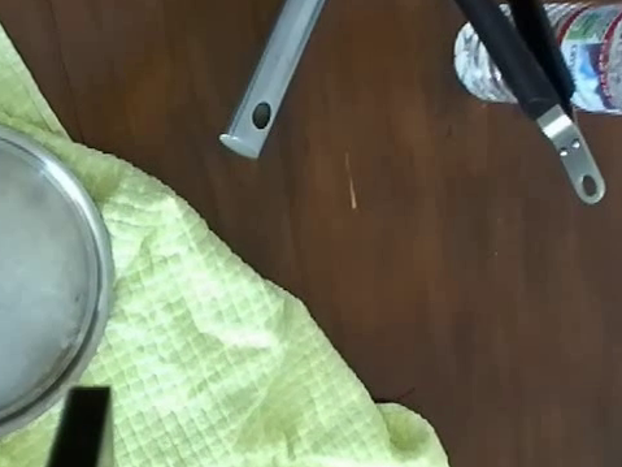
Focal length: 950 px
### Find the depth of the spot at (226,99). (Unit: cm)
About 60.0 cm from the camera.

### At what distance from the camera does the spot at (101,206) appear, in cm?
Close to 54.4 cm.

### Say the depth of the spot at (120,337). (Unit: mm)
Close to 573 mm.

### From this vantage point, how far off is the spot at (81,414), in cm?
I'd say 14.1 cm.

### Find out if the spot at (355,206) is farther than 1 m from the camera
No

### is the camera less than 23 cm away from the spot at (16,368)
No

